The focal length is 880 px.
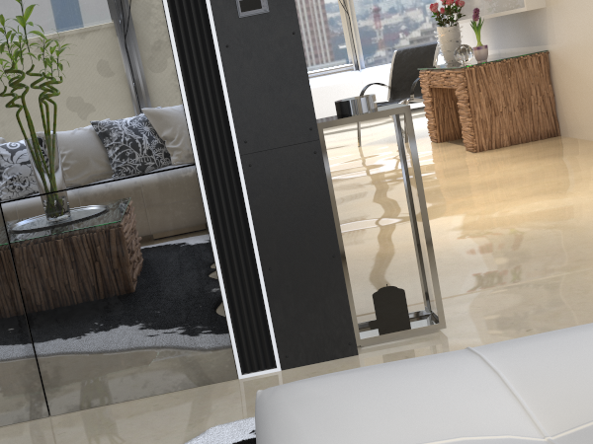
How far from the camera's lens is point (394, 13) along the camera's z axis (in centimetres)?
1285

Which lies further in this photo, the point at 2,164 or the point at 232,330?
the point at 232,330

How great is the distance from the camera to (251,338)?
324 cm

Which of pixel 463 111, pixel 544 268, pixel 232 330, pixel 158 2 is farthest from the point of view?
pixel 463 111

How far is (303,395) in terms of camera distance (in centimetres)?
171

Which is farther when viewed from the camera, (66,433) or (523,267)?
(523,267)

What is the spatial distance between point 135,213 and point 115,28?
0.66 meters

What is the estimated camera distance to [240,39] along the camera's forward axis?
3.04m

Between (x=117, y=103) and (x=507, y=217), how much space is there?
109 inches

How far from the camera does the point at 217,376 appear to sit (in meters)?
3.24

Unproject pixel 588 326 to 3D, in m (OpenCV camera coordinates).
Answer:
(0.59, 0.21, 1.83)

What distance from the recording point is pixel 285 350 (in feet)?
10.7

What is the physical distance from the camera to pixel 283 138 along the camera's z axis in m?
3.12

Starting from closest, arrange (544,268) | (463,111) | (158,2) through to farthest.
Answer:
(158,2) < (544,268) < (463,111)

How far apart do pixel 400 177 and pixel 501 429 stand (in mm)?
1844

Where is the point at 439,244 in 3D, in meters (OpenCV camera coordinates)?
(0.75, 0.12, 4.75)

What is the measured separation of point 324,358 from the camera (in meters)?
3.27

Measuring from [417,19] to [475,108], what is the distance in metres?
5.55

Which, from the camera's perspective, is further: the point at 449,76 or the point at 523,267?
the point at 449,76

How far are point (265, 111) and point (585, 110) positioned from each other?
15.9ft

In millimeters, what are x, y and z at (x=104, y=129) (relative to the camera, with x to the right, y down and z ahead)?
(-676, -325, 3036)

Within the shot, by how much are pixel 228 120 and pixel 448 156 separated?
16.5ft

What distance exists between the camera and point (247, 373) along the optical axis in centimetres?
326
